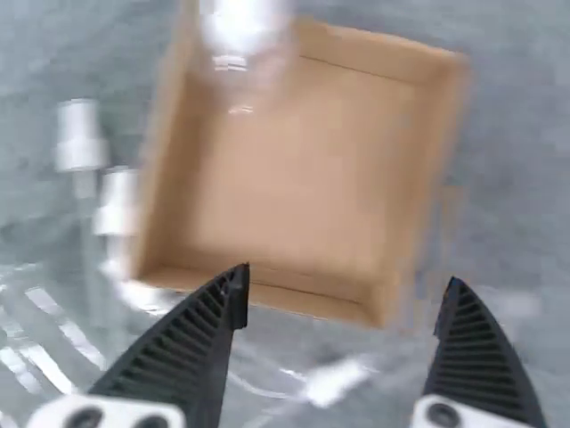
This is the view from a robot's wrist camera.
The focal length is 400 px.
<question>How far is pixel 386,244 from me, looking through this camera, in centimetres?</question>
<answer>about 28.0 cm</answer>
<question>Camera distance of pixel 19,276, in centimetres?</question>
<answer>about 26.5 cm</answer>
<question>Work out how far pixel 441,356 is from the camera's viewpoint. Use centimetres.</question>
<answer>about 9.7 cm</answer>
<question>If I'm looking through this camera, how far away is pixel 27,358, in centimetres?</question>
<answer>about 27.0 cm</answer>
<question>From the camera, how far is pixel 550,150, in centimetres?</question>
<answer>about 27.5 cm</answer>
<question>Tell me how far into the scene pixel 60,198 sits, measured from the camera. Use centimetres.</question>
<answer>about 26.3 cm</answer>
